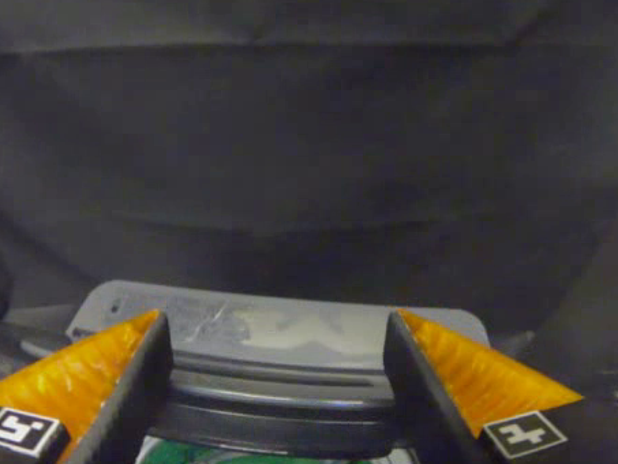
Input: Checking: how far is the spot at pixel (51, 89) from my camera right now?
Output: About 0.50 m from the camera.
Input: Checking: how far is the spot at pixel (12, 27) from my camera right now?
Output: About 0.42 m from the camera.
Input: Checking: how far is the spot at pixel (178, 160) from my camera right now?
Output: About 0.60 m from the camera.
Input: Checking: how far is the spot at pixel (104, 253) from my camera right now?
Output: About 0.76 m from the camera.
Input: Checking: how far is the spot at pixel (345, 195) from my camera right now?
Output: About 0.66 m from the camera.
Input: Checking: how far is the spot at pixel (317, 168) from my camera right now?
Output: About 0.62 m from the camera.
